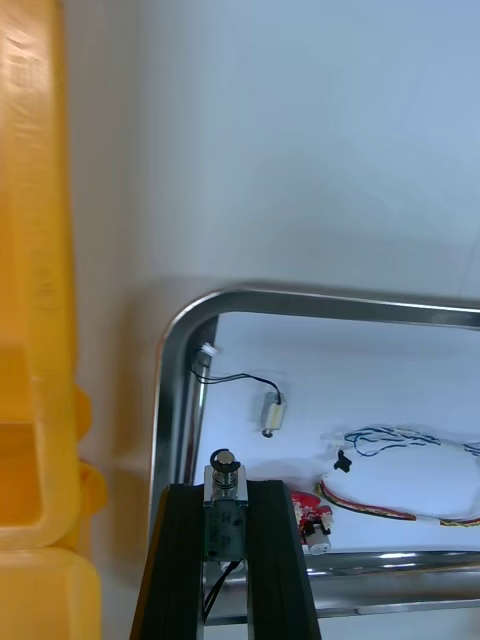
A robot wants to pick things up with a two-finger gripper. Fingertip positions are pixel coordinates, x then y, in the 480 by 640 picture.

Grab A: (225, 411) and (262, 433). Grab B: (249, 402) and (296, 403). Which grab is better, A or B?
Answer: B

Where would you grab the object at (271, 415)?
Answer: [[246, 405], [296, 411]]

